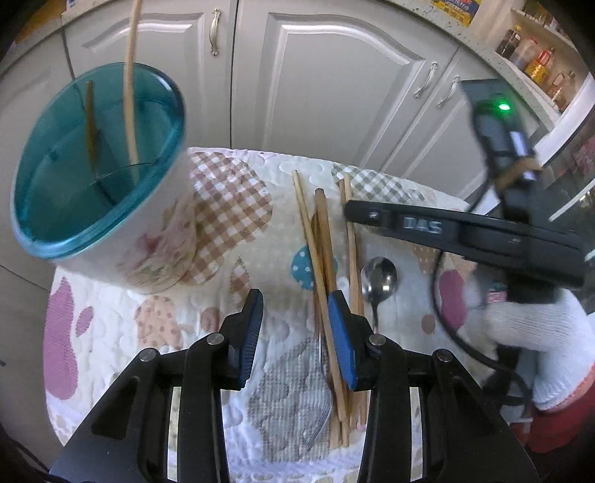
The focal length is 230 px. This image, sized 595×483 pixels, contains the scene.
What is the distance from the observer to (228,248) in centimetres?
19.4

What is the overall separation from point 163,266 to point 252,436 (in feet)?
0.48

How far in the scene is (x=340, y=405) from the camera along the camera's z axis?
143 millimetres

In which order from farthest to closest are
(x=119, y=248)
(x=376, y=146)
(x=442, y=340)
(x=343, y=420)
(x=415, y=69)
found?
(x=376, y=146) → (x=415, y=69) → (x=442, y=340) → (x=343, y=420) → (x=119, y=248)

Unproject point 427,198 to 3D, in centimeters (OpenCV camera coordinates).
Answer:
(18.0, -6.0, 27.0)

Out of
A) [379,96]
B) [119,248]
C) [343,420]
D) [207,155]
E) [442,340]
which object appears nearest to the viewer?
[119,248]

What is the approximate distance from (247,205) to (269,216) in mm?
24

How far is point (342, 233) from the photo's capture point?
221 mm

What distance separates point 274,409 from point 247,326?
10.8 centimetres

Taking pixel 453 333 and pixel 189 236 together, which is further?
pixel 453 333

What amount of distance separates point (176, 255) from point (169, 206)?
1.95 inches

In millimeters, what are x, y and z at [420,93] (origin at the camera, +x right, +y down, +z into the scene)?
(291, -346, 388)

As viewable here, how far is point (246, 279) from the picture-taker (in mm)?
186

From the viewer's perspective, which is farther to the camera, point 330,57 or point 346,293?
point 330,57

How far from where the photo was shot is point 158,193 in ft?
0.28

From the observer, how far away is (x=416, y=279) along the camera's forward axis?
0.22 m

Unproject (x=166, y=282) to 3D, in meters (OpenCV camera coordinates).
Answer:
(-0.098, 0.030, 0.154)

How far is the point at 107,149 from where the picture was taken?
0.11m

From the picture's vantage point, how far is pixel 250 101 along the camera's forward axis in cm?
44.9

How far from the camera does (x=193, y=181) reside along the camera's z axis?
21.6cm

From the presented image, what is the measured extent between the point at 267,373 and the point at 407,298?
0.493ft

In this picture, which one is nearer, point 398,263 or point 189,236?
point 189,236

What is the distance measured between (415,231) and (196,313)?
6.50 inches
